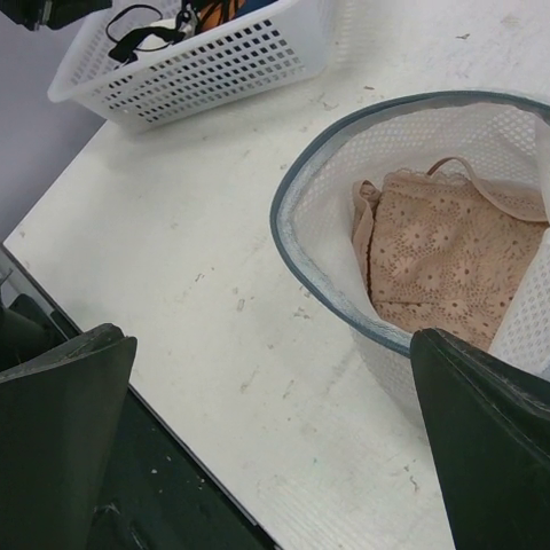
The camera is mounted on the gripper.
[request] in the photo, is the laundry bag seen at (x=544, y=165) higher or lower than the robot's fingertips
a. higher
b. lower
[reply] a. higher
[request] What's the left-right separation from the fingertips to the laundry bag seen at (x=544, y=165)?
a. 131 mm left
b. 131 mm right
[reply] b. 131 mm right
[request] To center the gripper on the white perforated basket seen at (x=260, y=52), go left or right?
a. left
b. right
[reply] a. left
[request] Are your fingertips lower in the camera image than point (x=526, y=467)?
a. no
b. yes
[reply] a. no
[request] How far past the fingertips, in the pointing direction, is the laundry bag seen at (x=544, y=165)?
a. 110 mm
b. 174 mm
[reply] a. 110 mm
